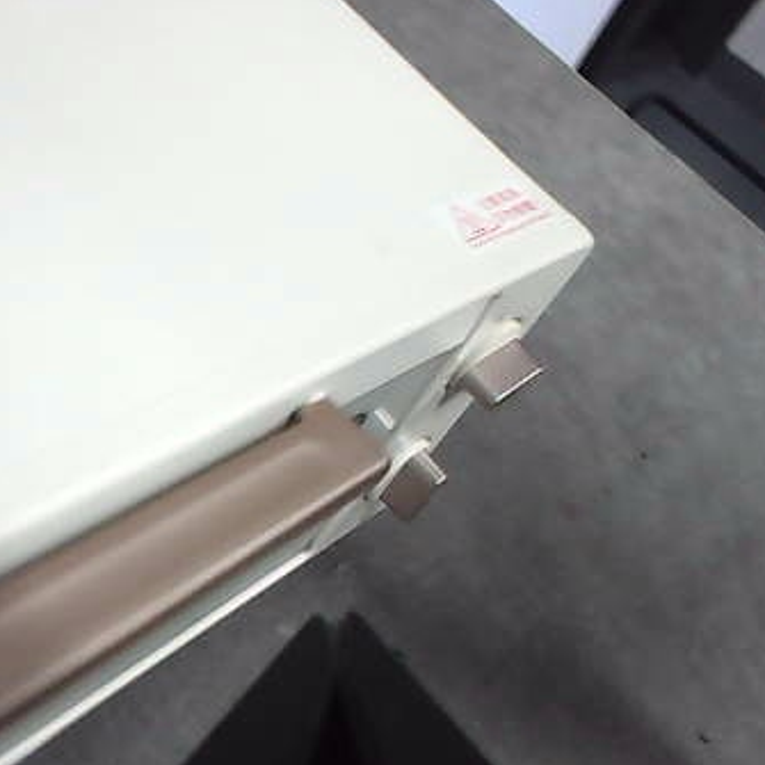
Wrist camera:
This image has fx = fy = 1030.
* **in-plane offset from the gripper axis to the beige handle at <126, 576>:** Left: 46 millimeters, down: 44 millimeters.
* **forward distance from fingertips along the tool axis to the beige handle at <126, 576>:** 90 millimeters.
